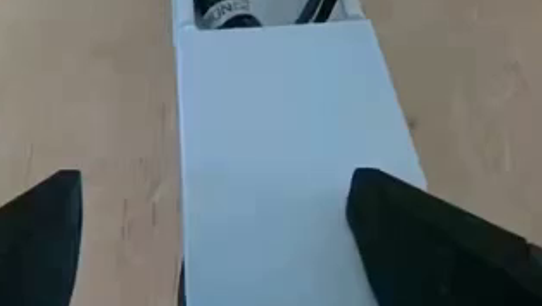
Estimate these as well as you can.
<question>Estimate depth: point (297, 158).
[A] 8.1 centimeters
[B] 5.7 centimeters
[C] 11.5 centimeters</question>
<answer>C</answer>
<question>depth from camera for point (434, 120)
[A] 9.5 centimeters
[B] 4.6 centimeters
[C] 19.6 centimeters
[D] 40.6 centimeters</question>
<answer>C</answer>
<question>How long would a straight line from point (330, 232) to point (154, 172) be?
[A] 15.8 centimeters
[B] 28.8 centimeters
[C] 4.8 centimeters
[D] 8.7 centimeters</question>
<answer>D</answer>
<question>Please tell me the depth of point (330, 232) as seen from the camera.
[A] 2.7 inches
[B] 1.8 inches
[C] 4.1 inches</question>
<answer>C</answer>
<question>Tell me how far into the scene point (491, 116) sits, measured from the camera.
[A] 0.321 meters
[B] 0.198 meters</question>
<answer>B</answer>
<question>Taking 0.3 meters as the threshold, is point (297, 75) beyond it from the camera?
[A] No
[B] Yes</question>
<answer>A</answer>
